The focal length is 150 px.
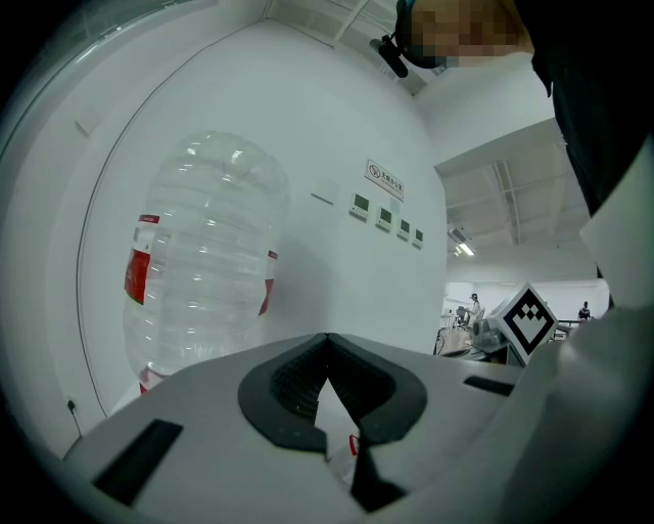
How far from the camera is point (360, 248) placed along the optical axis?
556 millimetres

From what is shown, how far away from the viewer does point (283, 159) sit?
452mm

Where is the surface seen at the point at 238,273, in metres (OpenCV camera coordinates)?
(-0.104, 0.016, 0.168)

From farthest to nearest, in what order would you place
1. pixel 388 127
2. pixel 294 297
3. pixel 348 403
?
pixel 388 127 → pixel 294 297 → pixel 348 403

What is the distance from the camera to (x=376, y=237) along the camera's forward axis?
1.959 feet

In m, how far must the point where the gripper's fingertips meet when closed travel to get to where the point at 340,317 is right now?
0.42

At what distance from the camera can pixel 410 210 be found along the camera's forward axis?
722mm

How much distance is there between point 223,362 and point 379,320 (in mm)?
609

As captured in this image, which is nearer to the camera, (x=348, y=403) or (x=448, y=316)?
(x=348, y=403)

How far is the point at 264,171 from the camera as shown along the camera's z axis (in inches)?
7.50

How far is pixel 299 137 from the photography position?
19.01 inches

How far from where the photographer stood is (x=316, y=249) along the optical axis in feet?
1.58

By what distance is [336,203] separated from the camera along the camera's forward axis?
0.53m

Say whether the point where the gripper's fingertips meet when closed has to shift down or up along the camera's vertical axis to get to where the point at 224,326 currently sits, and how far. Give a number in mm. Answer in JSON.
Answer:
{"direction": "down", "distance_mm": 25}

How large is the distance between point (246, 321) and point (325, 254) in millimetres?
343

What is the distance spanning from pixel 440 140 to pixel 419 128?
0.698ft

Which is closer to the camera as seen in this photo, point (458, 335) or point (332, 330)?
point (332, 330)

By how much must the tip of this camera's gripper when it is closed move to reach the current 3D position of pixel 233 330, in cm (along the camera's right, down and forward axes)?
(-12.3, 3.3, 5.5)

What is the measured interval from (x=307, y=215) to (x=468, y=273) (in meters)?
6.80

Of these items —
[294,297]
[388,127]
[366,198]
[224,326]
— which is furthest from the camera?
[388,127]

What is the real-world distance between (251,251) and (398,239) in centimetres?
63.2

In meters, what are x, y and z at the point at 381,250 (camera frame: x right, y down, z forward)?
(0.222, -0.040, 0.604)

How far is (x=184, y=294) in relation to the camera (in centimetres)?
12.3

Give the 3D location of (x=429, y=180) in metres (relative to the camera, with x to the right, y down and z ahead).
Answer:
(0.710, -0.549, 0.881)

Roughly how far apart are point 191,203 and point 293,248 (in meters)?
0.33

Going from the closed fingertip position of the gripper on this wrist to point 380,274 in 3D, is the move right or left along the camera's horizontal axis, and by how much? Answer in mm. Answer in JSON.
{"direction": "right", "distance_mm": 206}

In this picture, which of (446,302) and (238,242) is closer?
(238,242)
